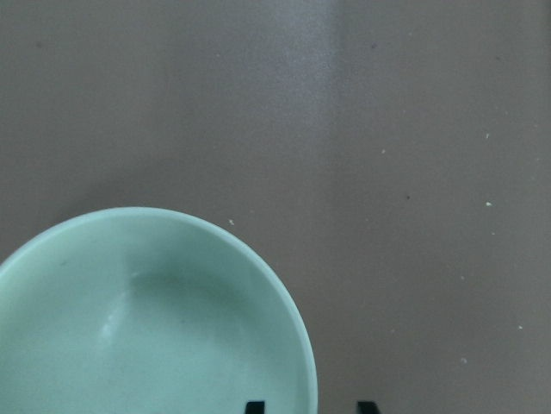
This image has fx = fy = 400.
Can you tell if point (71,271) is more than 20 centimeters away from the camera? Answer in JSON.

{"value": false}

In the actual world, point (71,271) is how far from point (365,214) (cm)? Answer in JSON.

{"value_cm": 14.2}

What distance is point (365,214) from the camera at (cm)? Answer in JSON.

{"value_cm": 21.0}

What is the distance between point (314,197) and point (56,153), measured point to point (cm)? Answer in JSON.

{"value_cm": 13.9}

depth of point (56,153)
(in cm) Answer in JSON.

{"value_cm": 21.1}

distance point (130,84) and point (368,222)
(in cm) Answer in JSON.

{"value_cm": 14.8}

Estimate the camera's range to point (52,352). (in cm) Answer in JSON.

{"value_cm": 18.4}

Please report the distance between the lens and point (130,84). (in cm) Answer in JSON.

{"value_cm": 21.6}

